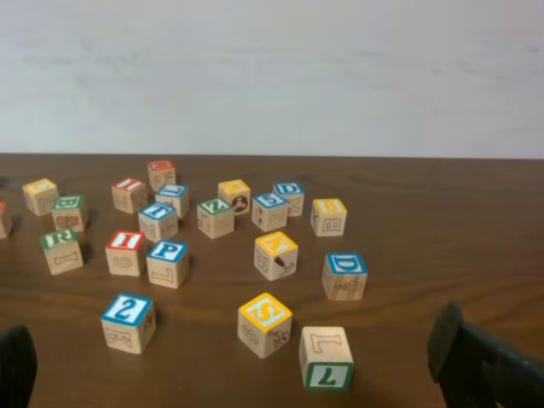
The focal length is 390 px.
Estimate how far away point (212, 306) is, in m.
0.33
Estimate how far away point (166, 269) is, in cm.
34.4
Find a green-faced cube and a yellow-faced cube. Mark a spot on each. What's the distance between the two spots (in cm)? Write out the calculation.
Green-faced cube: at (324, 349), depth ≈ 25.9 cm
Yellow-faced cube: at (262, 314), depth ≈ 28.2 cm
Offset in the image plane ≈ 4.3 cm
Depth offset = 28.2 - 25.9 = 2.3 cm
Total distance = sqrt(offset in the image plane^2 + depth offset^2) = sqrt(4.3^2 + 2.3^2) = 4.9 cm
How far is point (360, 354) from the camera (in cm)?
28.9
